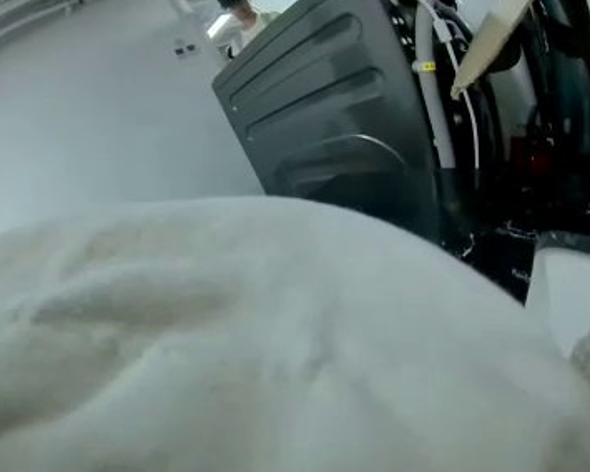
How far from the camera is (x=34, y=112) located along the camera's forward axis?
1.03 meters

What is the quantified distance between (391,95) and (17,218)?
1.98 meters

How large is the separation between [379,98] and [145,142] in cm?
171.6

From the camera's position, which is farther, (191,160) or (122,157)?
(191,160)

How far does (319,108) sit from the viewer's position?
1.643 feet

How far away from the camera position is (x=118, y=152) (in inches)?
56.83

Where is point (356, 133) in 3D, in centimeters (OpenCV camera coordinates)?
(12.0, -19.2, 48.5)

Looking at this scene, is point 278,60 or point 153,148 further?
point 153,148

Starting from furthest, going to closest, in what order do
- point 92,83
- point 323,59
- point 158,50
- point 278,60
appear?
point 158,50
point 92,83
point 278,60
point 323,59

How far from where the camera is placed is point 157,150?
1.63m

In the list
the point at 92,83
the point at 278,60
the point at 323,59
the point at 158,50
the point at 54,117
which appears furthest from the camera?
the point at 158,50

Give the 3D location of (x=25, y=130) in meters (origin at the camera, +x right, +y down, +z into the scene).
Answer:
(-1.650, -0.802, 1.000)

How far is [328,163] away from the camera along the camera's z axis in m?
0.57

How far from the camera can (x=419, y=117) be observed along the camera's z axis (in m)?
0.39

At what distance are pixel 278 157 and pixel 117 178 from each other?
141.0cm

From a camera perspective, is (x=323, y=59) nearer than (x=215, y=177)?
Yes

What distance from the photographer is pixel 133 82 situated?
1475 mm

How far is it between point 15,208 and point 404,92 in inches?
78.59

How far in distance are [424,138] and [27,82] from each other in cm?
219.1

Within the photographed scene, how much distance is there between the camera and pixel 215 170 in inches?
76.36

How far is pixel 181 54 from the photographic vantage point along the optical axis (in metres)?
1.70

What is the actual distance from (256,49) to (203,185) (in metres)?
1.53

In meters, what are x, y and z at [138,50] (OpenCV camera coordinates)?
(-1.049, -1.470, 1.474)
